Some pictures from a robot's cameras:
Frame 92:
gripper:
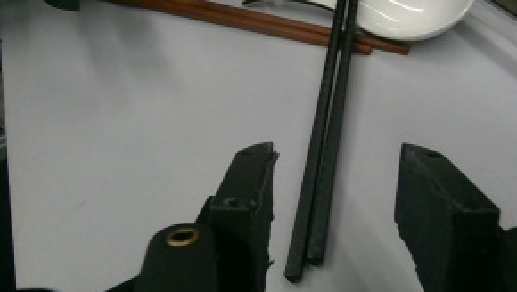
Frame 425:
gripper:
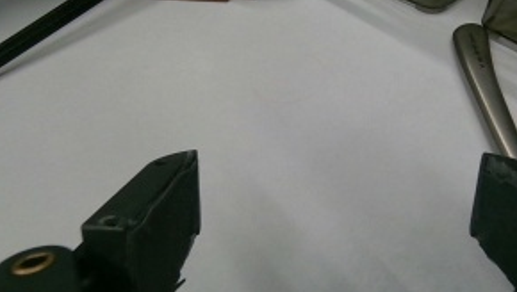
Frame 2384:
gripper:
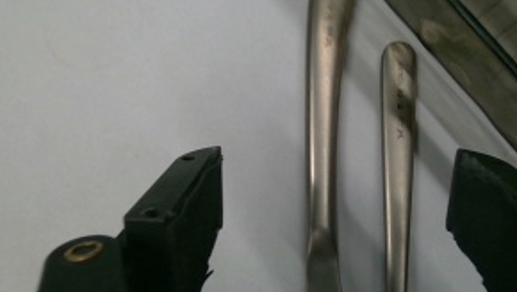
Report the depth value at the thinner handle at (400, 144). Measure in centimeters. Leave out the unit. 13.3
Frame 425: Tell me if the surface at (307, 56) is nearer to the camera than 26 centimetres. yep
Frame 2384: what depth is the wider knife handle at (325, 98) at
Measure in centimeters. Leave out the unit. 13.8
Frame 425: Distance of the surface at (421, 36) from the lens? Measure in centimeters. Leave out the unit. 20.0
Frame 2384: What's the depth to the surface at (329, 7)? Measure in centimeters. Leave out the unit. 14.2
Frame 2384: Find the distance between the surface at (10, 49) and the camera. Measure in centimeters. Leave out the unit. 15.9
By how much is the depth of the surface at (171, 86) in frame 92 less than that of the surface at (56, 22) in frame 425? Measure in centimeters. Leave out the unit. 3.7
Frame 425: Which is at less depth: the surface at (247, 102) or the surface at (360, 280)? surface at (360, 280)
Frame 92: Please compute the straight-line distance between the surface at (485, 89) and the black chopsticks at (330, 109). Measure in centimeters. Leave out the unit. 7.1
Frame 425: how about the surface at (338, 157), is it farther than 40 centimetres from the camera nope
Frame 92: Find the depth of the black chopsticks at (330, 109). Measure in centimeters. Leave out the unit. 17.4
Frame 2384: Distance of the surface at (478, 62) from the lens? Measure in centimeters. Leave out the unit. 11.6
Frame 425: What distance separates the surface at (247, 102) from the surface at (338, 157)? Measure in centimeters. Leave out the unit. 5.6
